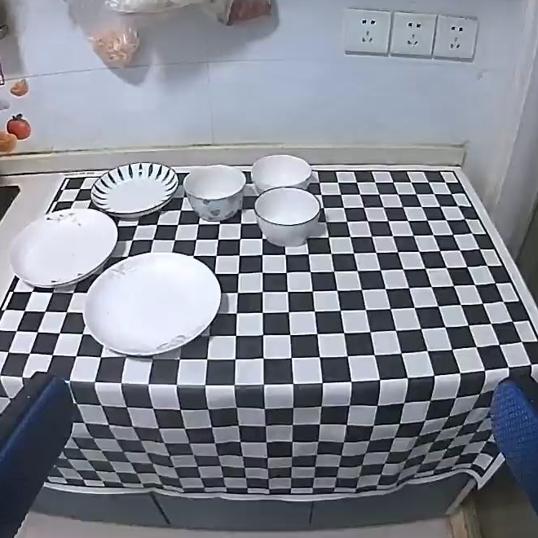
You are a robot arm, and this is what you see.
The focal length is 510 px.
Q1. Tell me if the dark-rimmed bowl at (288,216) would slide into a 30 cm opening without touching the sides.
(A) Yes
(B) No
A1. A

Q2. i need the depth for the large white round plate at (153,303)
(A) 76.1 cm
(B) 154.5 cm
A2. A

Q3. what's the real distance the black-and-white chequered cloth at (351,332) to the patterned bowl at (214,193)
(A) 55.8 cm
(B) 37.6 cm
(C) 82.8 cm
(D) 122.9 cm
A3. B

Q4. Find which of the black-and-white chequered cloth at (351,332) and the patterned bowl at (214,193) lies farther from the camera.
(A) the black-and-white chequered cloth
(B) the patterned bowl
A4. B

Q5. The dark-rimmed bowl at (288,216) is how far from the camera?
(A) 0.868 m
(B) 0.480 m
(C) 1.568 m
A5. A

